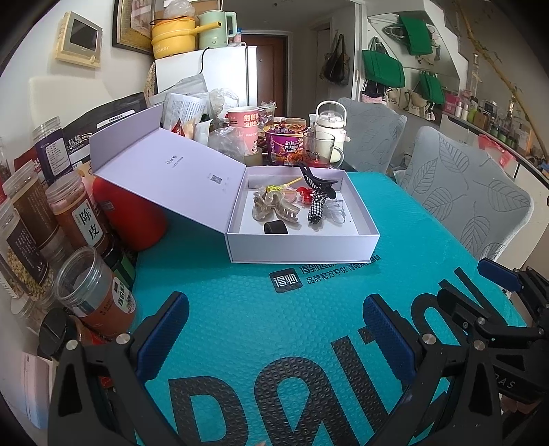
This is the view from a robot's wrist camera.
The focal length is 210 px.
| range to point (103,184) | 231 mm |
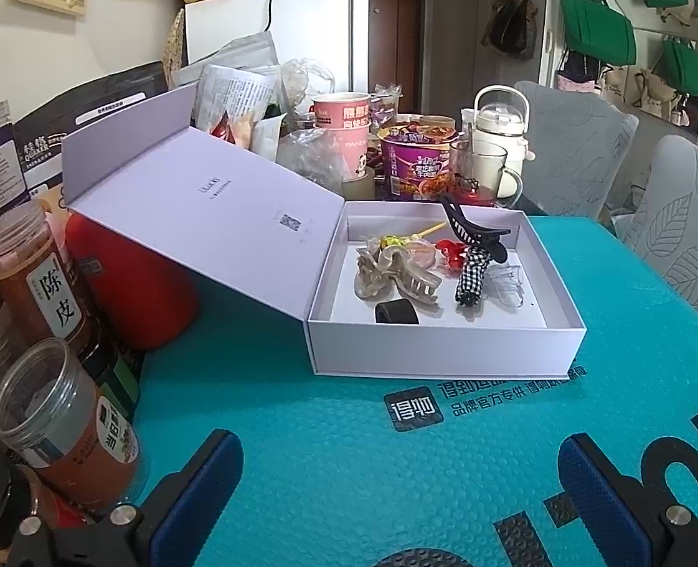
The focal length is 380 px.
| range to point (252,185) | 359 mm |
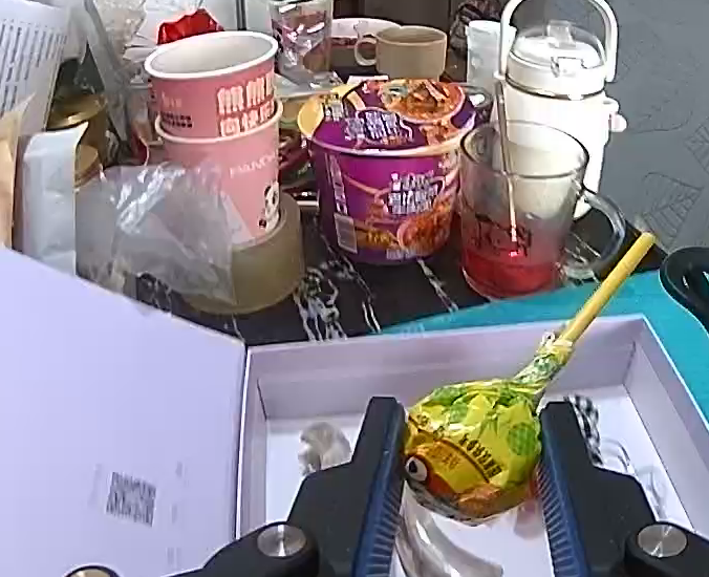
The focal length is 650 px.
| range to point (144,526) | 215 mm |
